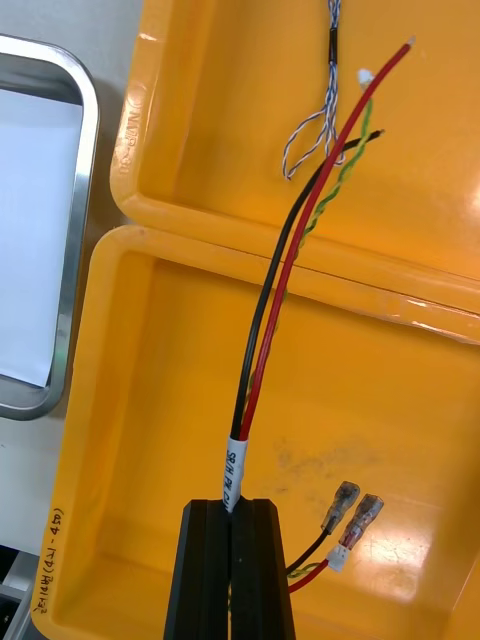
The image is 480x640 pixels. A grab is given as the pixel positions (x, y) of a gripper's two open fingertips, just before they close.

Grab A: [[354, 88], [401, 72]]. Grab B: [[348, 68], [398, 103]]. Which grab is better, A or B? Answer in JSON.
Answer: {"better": "B", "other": "slips"}

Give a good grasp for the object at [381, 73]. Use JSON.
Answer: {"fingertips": [[359, 66], [396, 95]]}

